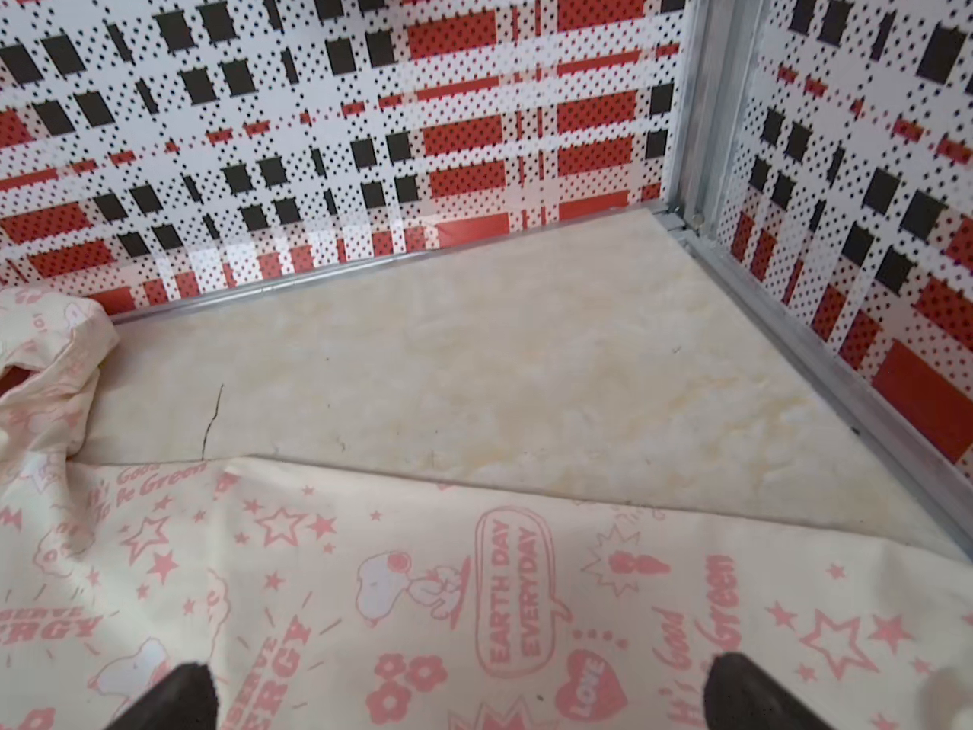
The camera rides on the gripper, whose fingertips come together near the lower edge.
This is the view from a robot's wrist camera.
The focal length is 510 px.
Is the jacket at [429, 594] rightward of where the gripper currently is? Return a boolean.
false

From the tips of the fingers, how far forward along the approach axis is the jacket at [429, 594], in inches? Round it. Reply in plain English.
The fingertips would come level with the jacket at [429, 594] after a forward move of 4 in.

